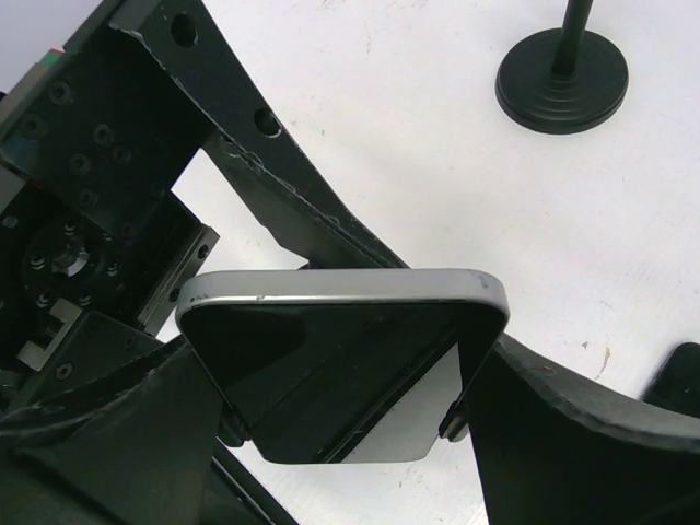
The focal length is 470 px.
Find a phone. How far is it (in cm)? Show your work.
Location: (323, 343)
Endpoints: (205, 366), (478, 366)
Size in pixels = 478 - 205 = 273 px
True size ≈ 6.6 cm
Depth = focal length · true size / size in pixels = 470 · 6.6 / 273 = 11.4 cm
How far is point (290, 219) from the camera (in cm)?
15.6
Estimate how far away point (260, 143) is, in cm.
13.4
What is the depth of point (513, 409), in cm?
9.7
